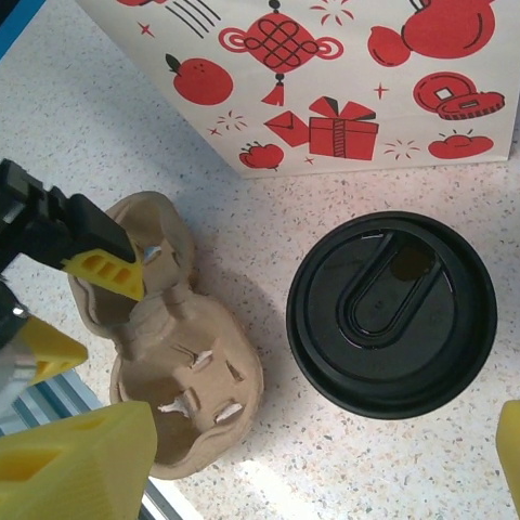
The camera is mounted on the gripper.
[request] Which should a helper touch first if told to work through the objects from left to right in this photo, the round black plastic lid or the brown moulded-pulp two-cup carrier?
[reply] the brown moulded-pulp two-cup carrier
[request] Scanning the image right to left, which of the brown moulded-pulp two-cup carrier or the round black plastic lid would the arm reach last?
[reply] the brown moulded-pulp two-cup carrier
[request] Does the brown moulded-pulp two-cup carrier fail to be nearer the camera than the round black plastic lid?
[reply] yes
